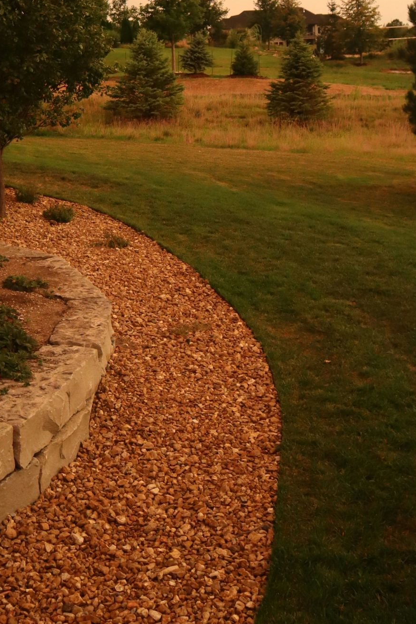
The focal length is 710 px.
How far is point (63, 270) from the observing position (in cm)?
798

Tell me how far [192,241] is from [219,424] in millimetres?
5060

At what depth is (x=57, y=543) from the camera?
4915 millimetres

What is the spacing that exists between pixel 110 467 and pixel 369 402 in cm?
267

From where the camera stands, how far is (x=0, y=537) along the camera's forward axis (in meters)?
4.79

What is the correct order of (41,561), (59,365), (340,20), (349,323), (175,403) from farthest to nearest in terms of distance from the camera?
(340,20)
(349,323)
(175,403)
(59,365)
(41,561)

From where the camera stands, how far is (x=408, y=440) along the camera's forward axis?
6.53 meters

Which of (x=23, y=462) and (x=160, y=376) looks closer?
(x=23, y=462)

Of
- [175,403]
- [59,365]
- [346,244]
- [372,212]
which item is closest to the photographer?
[59,365]

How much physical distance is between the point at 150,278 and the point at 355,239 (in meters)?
4.00

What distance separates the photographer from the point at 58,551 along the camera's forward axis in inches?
191

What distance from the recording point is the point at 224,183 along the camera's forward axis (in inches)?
610

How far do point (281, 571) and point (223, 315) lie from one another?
4174 mm

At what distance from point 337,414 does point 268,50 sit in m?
62.3

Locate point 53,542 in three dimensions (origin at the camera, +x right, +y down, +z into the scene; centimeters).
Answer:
(-102, 145, 491)

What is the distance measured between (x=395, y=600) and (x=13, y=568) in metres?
2.34

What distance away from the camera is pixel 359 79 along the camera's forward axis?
49827 millimetres

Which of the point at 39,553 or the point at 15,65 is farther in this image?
the point at 15,65

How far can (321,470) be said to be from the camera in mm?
6155

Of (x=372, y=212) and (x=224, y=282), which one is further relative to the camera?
(x=372, y=212)

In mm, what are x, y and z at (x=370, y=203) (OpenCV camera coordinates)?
(3376, -2298, 14926)

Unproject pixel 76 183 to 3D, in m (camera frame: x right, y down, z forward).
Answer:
(-2.66, -2.60, 13.98)

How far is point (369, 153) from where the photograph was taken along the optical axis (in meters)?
22.1
